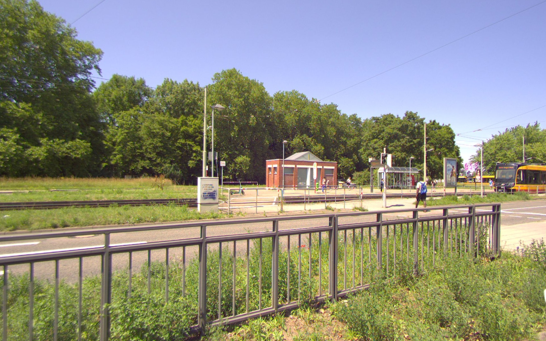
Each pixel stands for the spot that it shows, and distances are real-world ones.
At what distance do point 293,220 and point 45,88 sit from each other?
43034 millimetres

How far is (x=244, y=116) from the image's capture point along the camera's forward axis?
56317 mm

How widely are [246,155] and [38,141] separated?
2972 cm

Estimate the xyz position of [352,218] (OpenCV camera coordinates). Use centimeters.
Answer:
(310, 178, 1135)

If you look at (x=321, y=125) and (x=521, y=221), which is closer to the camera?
(x=521, y=221)

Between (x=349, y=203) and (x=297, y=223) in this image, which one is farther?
(x=349, y=203)

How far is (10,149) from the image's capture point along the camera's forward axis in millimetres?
30584

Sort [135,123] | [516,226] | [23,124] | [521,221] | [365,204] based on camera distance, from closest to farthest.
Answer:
[516,226] → [521,221] → [365,204] → [23,124] → [135,123]

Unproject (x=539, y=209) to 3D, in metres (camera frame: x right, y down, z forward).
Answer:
(13.61, 1.89, 14.81)

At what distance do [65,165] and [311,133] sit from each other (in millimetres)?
55400

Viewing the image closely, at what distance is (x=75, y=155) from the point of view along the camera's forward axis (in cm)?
3647

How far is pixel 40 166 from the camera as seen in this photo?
110ft

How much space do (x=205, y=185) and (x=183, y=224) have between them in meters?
1.93

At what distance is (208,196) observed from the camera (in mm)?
11444

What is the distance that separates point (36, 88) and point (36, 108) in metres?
2.45

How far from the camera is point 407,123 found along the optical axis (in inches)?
2597

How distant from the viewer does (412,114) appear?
6079cm

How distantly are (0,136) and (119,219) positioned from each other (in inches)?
1360

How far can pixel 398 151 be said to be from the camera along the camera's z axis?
194 ft

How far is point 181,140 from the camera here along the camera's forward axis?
50188 millimetres

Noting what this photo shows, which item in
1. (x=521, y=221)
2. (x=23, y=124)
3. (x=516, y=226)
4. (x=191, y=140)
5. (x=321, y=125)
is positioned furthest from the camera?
(x=321, y=125)

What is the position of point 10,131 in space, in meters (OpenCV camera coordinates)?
(-28.83, -4.09, 32.43)

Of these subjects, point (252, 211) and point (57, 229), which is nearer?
point (57, 229)
